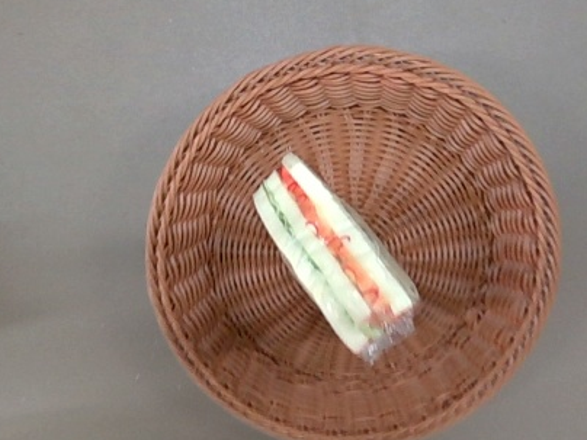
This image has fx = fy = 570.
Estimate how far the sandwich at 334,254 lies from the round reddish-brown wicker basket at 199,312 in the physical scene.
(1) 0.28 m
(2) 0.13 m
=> 2
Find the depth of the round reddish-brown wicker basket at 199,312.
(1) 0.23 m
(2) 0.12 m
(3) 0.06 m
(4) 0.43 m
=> 4
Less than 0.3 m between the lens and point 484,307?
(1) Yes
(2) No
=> 2
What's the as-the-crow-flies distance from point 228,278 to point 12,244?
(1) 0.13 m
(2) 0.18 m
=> 2
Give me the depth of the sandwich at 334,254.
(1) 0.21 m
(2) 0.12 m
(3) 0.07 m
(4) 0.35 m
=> 4
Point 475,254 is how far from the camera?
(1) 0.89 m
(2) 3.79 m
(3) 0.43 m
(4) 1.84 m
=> 3
